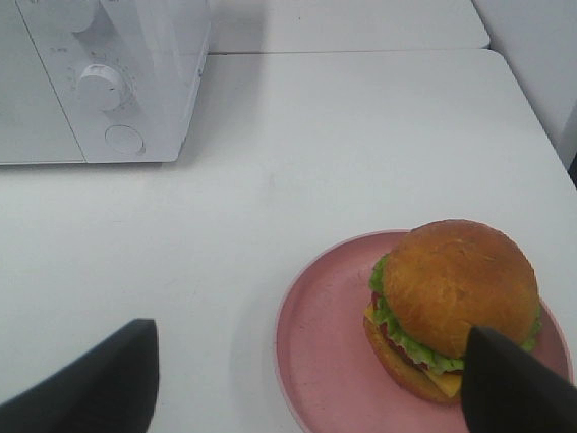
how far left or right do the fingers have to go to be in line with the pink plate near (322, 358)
Right by 8 millimetres.
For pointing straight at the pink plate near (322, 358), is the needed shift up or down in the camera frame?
Down.
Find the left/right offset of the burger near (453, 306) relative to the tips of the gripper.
Right by 86 millimetres.
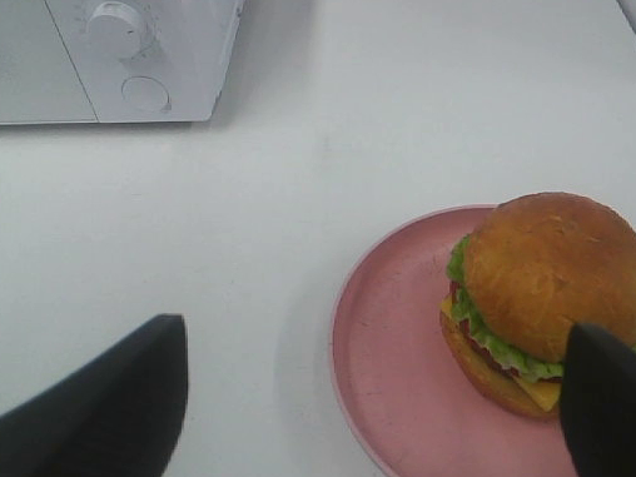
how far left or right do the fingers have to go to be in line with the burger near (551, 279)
Right by 87 millimetres.
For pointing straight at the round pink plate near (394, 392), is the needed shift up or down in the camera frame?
Down.
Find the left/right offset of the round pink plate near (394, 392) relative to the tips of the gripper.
Right by 11 millimetres.
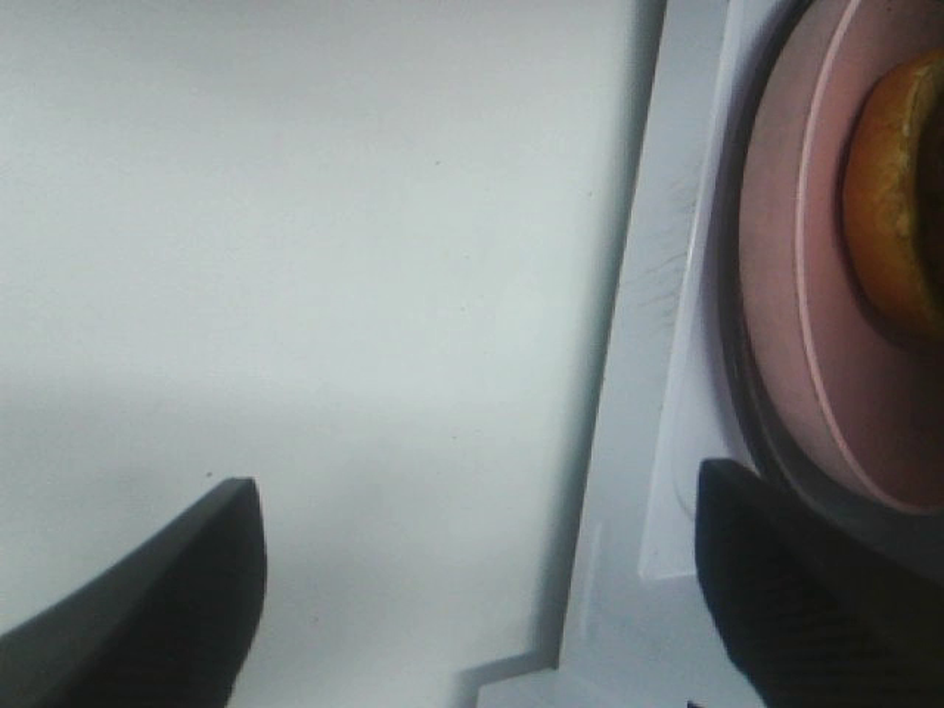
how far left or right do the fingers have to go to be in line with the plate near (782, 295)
Right by 96 millimetres.
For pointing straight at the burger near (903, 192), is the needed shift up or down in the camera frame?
Up.
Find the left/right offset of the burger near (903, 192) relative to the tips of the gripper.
Right by 150 millimetres.
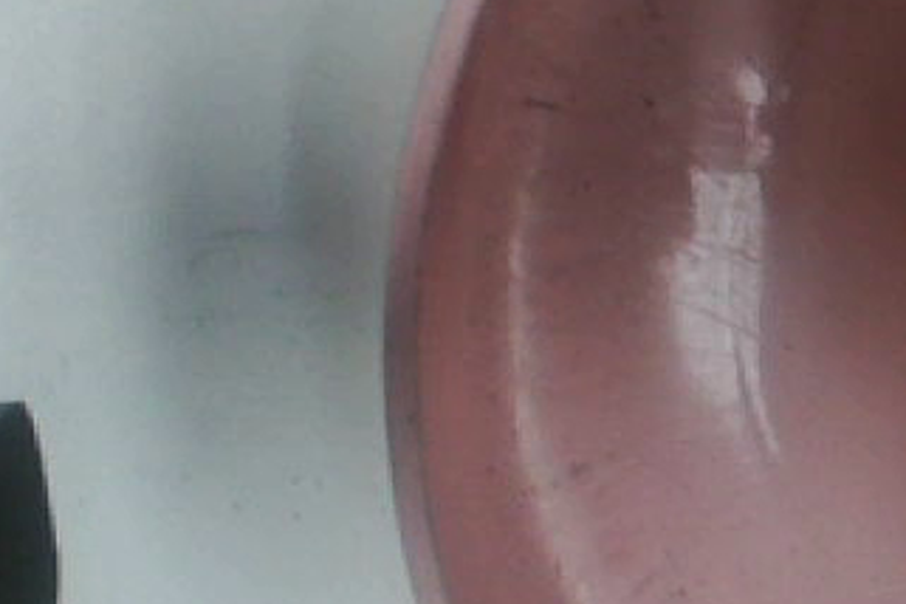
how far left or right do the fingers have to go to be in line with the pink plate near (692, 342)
Right by 26 millimetres.
